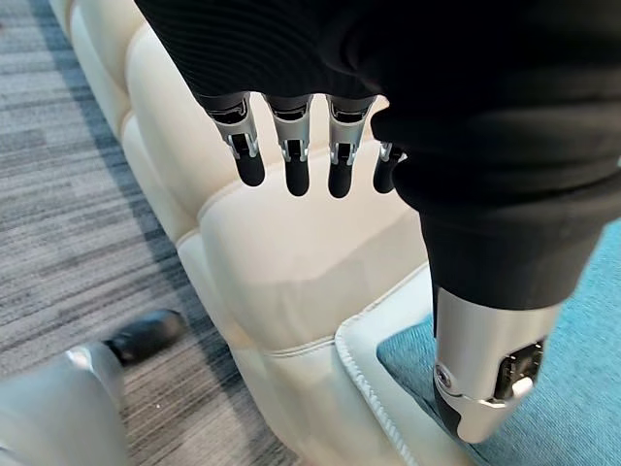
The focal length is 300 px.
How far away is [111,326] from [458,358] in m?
0.601

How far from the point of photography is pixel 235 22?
6.0 centimetres

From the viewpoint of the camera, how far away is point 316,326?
0.272 meters

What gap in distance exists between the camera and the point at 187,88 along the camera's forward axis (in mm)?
266

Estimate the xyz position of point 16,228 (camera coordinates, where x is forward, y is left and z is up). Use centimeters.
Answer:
(50.5, 50.3, 3.7)

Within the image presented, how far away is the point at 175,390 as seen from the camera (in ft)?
1.738

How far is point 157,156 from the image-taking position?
36.9cm

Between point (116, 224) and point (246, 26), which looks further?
point (116, 224)

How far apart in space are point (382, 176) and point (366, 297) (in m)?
0.141

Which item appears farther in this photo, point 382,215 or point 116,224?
point 116,224

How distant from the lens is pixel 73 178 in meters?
0.563

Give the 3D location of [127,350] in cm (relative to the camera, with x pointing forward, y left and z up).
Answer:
(50.6, 31.5, -16.8)

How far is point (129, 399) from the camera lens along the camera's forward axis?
498 millimetres

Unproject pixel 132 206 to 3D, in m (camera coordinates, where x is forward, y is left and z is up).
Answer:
(0.588, 0.357, 0.086)

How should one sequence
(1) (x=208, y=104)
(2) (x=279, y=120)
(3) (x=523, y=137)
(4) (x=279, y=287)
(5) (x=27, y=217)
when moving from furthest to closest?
(5) (x=27, y=217) → (4) (x=279, y=287) → (2) (x=279, y=120) → (1) (x=208, y=104) → (3) (x=523, y=137)

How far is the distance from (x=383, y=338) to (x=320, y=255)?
91 mm

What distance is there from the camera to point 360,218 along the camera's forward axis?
29.0 centimetres

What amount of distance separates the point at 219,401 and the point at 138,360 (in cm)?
16.1

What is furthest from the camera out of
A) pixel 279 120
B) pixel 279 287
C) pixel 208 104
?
pixel 279 287

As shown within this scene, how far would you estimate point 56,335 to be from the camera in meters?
0.487

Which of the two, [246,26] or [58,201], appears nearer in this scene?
[246,26]

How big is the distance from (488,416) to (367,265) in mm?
213

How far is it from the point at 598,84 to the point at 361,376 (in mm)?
252
